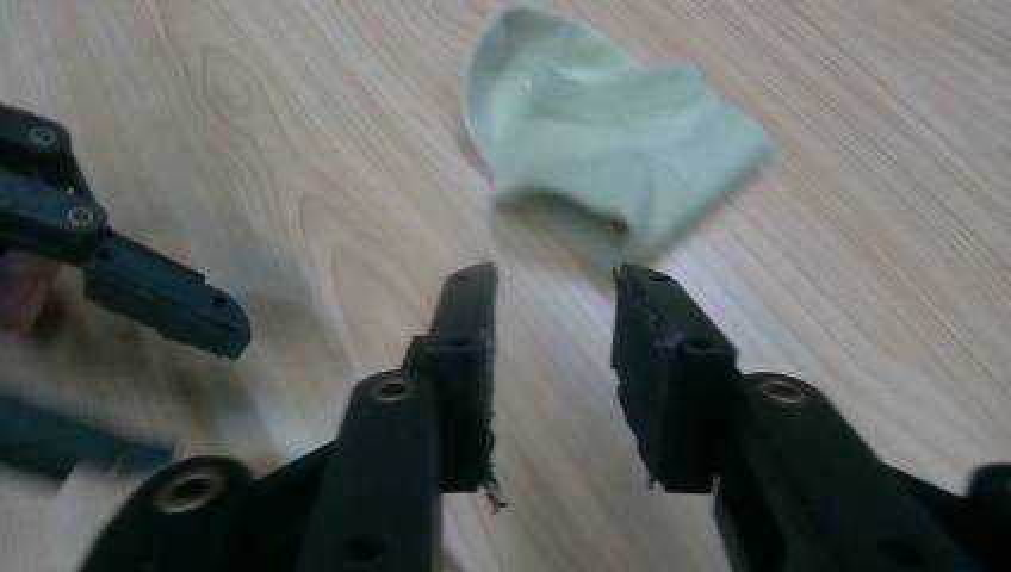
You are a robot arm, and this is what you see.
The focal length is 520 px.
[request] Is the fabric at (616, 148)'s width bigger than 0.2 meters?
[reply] No.
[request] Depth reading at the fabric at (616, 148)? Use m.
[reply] 0.186
